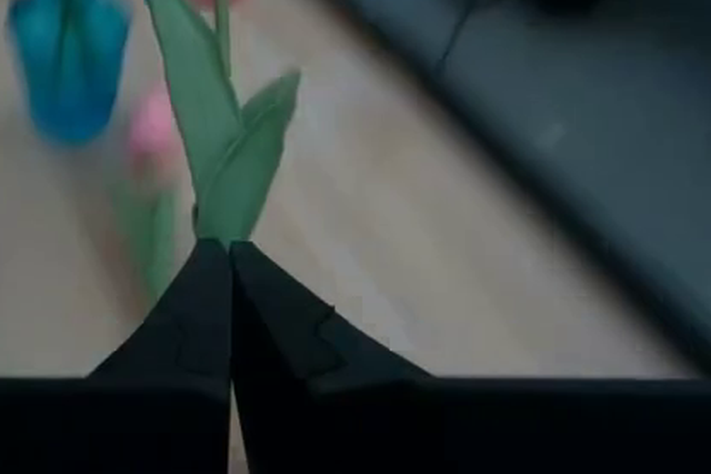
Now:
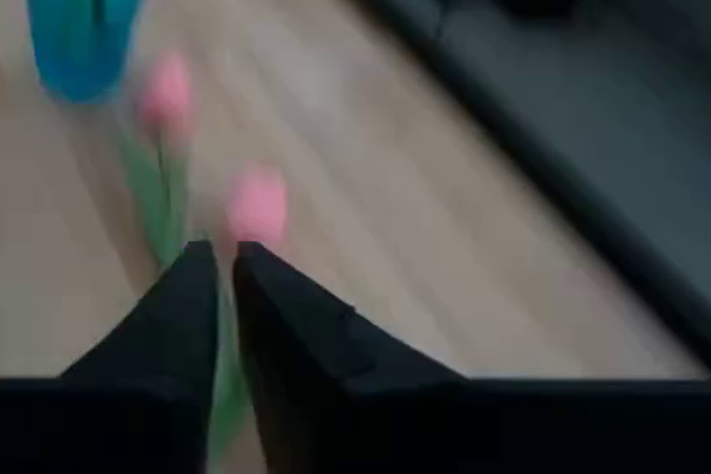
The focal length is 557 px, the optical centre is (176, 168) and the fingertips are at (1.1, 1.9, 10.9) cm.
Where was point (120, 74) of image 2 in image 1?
[110, 116]
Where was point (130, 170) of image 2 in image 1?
[119, 210]
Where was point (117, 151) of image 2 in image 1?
[105, 192]
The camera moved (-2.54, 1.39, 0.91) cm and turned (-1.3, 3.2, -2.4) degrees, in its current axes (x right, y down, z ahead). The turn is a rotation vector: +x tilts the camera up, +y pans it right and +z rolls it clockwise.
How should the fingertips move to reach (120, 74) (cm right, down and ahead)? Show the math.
Same point in image 1: (110, 116)
Lens distortion: small
With the camera's turn undone = (110, 116) rotated by (1.3, -3.2, 2.4) degrees = (81, 99)
Shift in x = 81 - 120 = -39 px
Pixels from centre = 81 - 176 = -95 px
Depth = (focal length * move right - pixels from centre * move ahead) / shift = (557 * (-2.54) - (-95) * 0.91) / (-39) = (-1414.78 - (-86.45)) / (-39) = -1328.33 / (-39) = 34.1 cm
Right of the camera = (x - centre x) * depth / focal length = (120 - 176) * 34.1 / 557 = -3.4 cm
Down from the camera = (y - centre y) * depth / focal length = (74 - 168) * 34.1 / 557 = -5.8 cm
From the fingertips = (right, down, depth) - fingertips = (-3.4, -5.8, 34.1) - (1.1, 1.9, 10.9) = (-4.5, -7.7, 23.2) cm
Between the fingers? no
